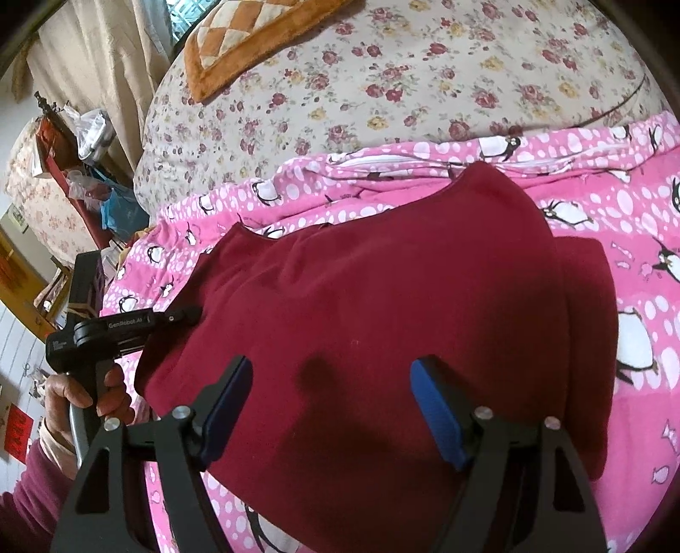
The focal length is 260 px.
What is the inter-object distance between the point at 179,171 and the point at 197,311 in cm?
52.7

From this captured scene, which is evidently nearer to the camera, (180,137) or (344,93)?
(344,93)

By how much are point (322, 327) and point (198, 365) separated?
0.394 ft

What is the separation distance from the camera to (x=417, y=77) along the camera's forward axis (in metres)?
0.23

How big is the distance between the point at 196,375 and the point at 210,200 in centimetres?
38.2

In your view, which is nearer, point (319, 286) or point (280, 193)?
point (319, 286)

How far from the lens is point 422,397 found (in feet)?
0.32

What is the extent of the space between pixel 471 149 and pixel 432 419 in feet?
0.87

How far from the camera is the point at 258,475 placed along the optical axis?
0.376 ft

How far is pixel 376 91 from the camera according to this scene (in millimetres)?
263

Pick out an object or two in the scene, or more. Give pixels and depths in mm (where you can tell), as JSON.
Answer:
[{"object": "dark red garment", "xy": [382, 297], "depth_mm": 152}, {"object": "floral bedspread", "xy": [425, 76], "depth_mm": 225}, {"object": "orange checked cushion", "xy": [238, 38]}, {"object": "pink penguin blanket", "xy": [638, 221]}]

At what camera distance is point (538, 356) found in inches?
3.62

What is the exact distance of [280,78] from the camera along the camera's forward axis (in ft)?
1.04

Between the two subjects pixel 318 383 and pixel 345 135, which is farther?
pixel 345 135

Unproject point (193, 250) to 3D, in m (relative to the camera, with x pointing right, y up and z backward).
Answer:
(-0.304, 0.090, -0.528)

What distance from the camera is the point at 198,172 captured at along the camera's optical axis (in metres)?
0.52

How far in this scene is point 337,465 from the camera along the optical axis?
0.11 metres

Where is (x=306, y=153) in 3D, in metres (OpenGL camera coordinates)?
(-0.032, 0.198, -0.338)
